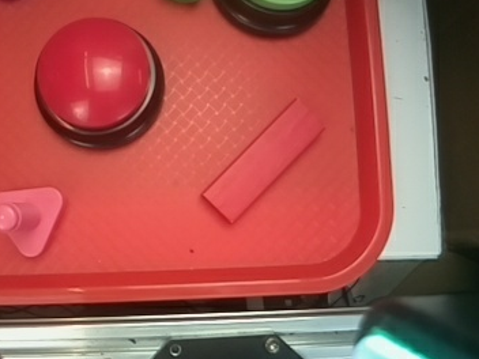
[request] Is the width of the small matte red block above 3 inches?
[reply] no
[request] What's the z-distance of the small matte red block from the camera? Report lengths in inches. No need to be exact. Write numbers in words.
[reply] twelve inches
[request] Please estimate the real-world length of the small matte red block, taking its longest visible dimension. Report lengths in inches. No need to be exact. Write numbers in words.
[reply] four inches
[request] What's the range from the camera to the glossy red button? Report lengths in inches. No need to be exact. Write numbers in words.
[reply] eleven inches
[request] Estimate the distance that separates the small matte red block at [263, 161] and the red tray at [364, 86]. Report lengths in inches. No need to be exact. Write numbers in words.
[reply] three inches
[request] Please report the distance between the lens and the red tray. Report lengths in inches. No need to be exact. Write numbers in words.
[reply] twelve inches
